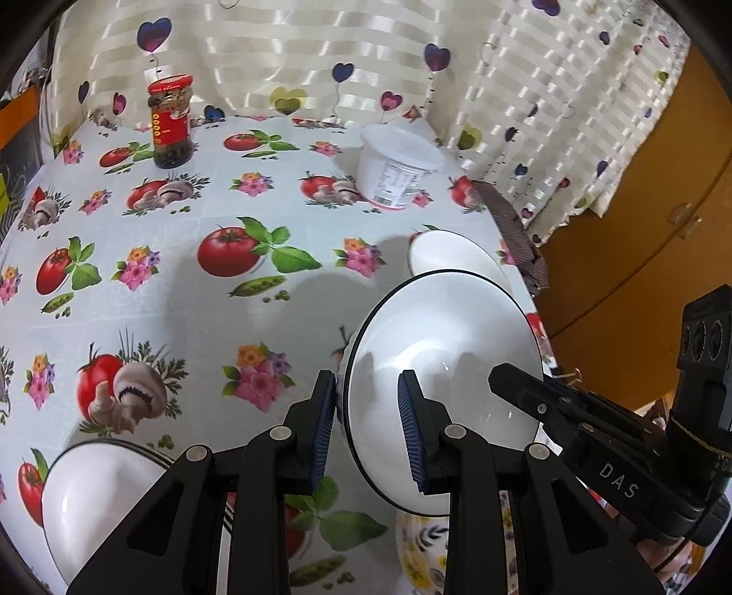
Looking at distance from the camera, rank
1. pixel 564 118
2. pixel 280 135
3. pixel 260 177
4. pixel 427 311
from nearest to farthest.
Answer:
pixel 427 311 < pixel 260 177 < pixel 280 135 < pixel 564 118

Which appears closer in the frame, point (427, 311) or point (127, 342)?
point (427, 311)

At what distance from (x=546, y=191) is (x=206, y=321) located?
93.4 cm

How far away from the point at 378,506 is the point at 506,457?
0.528 ft

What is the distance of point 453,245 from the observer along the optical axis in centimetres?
28.7

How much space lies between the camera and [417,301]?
147 mm

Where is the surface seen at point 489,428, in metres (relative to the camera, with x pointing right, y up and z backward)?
(0.074, -0.072, -0.144)

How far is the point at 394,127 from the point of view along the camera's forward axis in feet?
1.148

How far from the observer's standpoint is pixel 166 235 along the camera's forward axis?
246 mm

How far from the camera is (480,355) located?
0.160 meters

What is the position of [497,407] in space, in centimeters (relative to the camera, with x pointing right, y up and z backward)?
(8.0, -6.0, -14.7)

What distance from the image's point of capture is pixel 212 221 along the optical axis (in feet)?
0.900

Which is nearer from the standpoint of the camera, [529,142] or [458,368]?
[458,368]

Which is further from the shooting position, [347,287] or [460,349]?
[347,287]

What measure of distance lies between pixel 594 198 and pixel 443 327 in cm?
91.2

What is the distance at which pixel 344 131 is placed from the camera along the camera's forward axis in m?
0.488

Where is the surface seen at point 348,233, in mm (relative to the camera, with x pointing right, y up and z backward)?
(-18, 87, -324)

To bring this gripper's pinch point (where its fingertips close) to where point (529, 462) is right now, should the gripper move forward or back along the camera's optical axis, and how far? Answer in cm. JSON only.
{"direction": "back", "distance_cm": 7.1}

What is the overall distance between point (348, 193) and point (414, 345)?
0.919 ft

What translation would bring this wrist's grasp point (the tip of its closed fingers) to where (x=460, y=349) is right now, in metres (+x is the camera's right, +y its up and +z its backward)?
(0.059, 0.008, -0.035)

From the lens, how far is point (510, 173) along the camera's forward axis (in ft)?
2.327

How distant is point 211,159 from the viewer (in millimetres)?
333

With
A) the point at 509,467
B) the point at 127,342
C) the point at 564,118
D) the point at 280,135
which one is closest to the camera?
the point at 509,467

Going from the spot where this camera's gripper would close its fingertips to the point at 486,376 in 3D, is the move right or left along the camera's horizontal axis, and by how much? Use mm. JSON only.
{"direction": "right", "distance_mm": 75}

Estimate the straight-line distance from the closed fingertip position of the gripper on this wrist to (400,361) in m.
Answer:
0.035

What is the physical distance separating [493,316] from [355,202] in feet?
0.889

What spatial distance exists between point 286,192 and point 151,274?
19.6 cm
